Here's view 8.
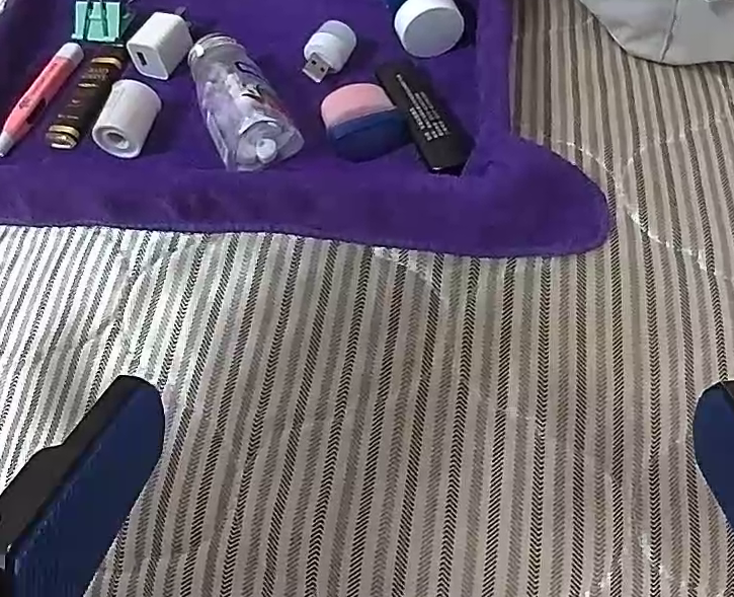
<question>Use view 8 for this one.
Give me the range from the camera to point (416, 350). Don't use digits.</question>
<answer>Two hundred fifty-six millimetres</answer>
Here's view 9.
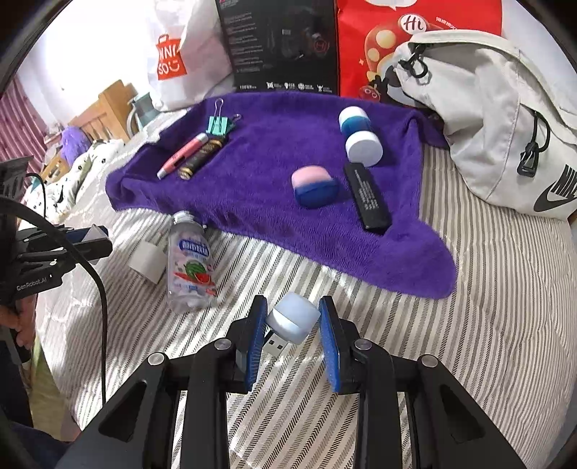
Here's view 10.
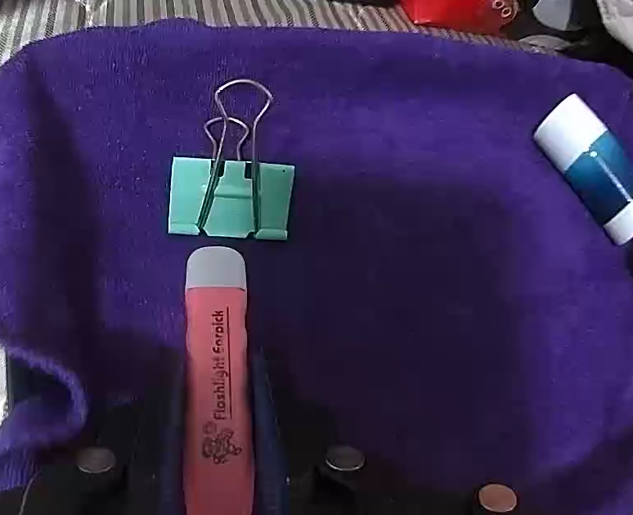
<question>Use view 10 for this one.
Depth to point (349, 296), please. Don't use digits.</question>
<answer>One hundred seventy-five millimetres</answer>
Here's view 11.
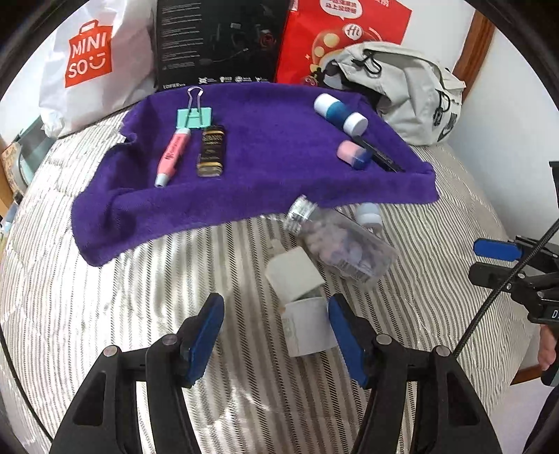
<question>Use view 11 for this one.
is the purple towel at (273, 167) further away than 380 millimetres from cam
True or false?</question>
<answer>False</answer>
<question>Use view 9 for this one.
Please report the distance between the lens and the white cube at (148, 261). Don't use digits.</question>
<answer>One hundred sixty millimetres</answer>
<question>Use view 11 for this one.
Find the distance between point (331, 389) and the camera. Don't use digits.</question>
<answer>One hundred twelve millimetres</answer>
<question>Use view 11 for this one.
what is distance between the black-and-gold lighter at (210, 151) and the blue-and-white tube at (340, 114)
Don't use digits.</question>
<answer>One hundred eighty millimetres</answer>
